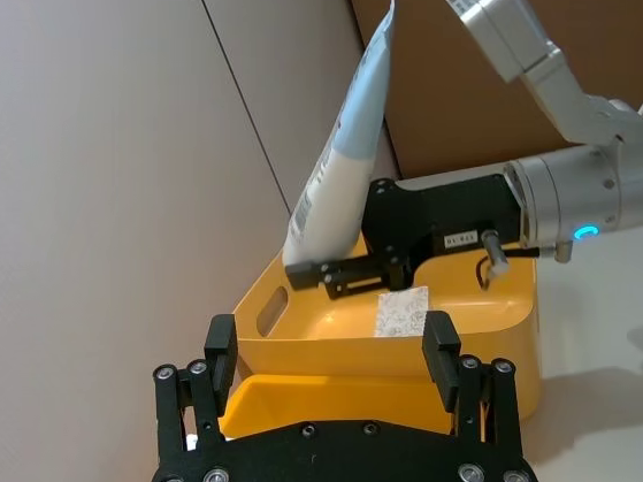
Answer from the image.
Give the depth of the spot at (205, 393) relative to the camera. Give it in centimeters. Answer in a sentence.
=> The spot at (205, 393) appears at a camera distance of 15 cm.
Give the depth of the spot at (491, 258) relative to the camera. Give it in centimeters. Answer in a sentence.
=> The spot at (491, 258) appears at a camera distance of 27 cm.
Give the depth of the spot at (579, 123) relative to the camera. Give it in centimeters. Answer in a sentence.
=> The spot at (579, 123) appears at a camera distance of 23 cm.
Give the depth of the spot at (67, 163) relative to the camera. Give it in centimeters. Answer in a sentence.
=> The spot at (67, 163) appears at a camera distance of 34 cm.
